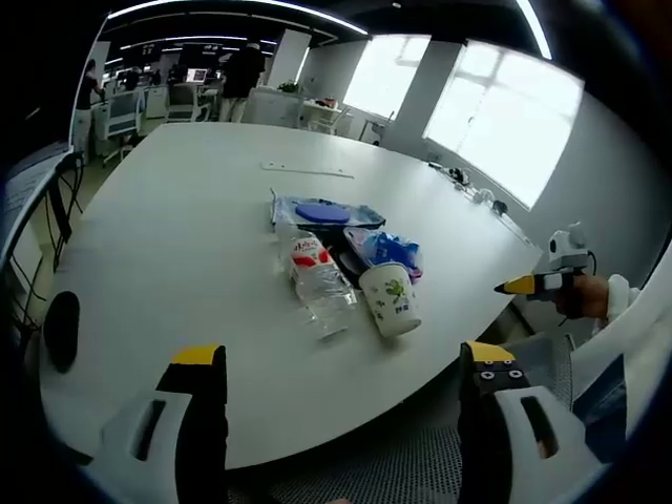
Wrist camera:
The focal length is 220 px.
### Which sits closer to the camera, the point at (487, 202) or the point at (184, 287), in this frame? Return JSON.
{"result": "point at (184, 287)"}

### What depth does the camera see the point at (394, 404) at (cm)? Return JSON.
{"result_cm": 19.9}

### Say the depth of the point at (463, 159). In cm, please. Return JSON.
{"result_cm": 225.1}

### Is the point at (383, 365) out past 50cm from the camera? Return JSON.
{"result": false}

